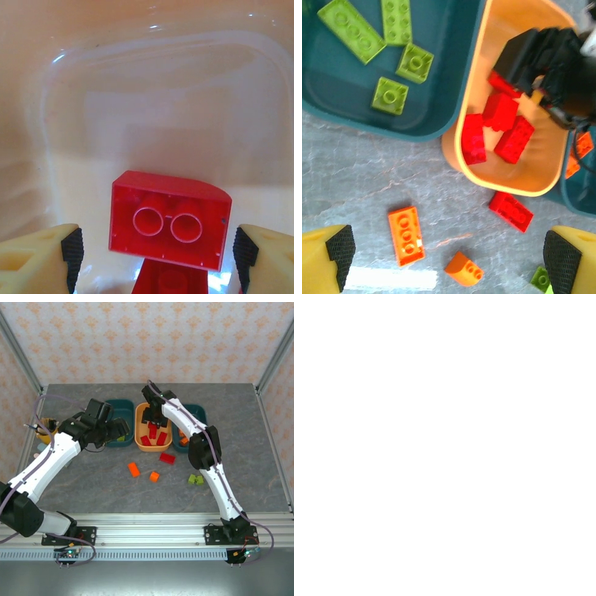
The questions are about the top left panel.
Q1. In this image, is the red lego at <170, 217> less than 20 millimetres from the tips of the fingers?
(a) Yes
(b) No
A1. (a) Yes

